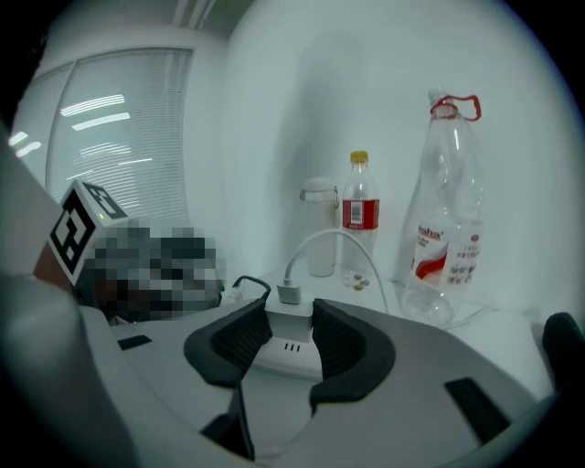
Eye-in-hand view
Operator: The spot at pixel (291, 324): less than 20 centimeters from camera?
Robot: yep
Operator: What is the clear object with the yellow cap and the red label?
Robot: It is a clear plastic bottle.
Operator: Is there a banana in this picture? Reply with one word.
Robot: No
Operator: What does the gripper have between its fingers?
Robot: The gripper has a white plug with a cable between its black fingers.
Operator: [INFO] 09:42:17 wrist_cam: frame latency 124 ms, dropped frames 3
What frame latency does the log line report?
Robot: The log line reports a frame latency of 124 ms.
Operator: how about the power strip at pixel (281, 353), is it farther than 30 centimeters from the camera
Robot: nope
